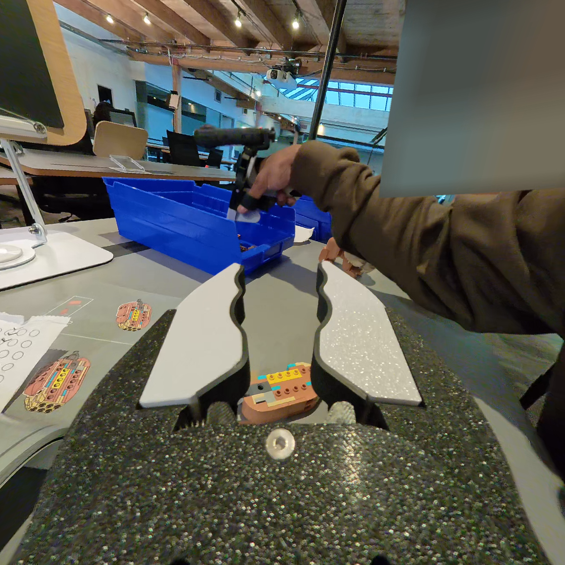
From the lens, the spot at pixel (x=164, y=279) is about 349 mm away.
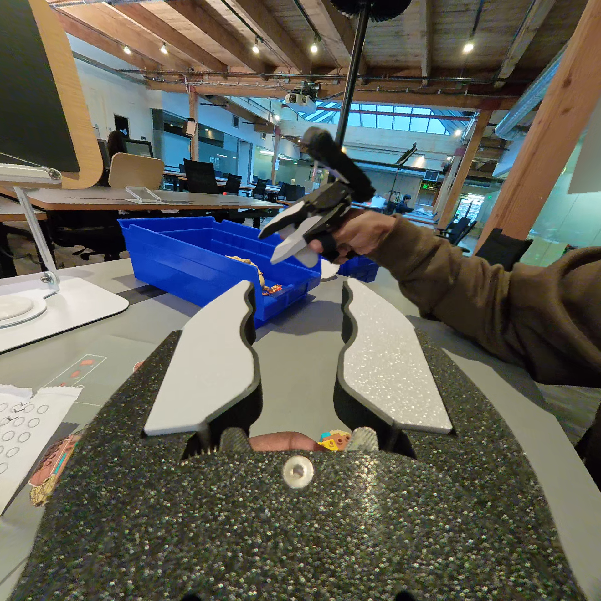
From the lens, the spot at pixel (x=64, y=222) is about 1484 mm away.
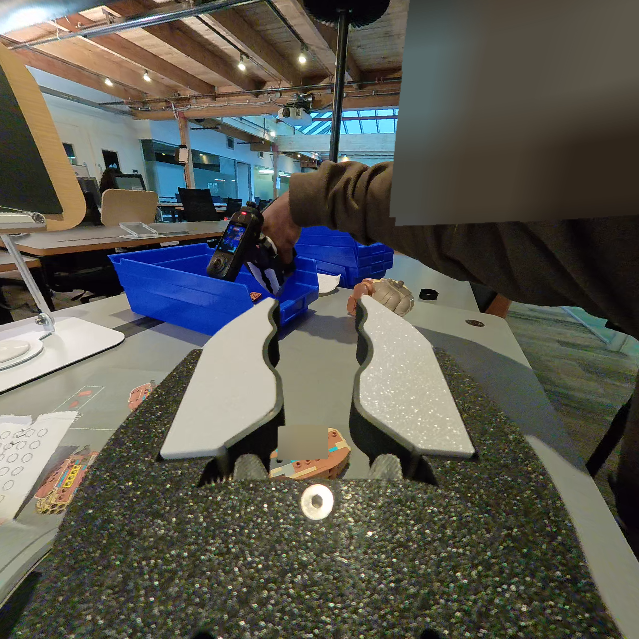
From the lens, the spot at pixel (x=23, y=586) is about 147 mm away.
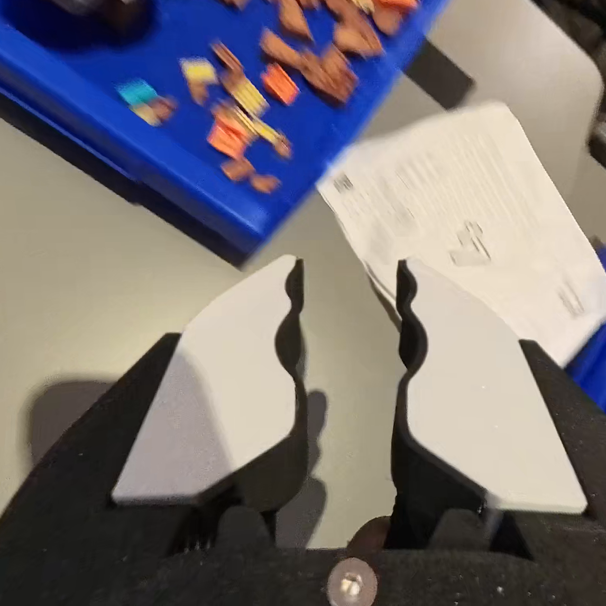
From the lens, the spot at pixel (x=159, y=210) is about 237 mm away.
